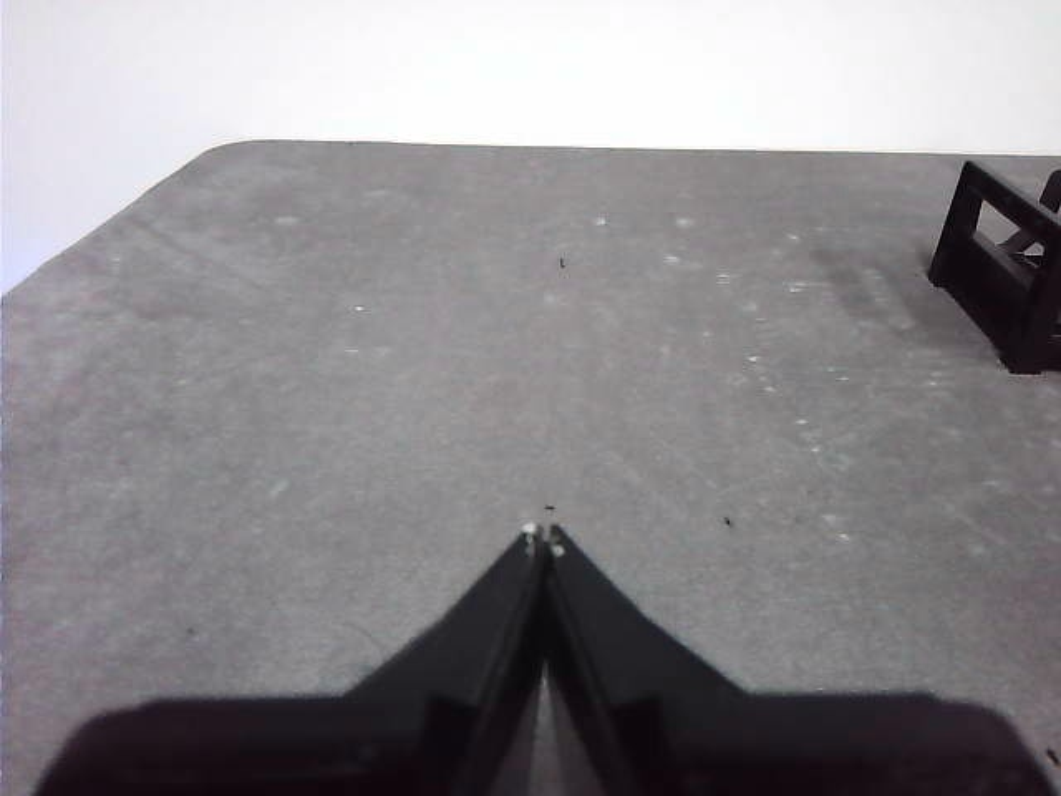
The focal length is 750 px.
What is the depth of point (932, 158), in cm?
72.8
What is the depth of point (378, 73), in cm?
71.5
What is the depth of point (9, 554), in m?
0.290
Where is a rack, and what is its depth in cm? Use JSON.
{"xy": [1003, 264], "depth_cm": 43.1}
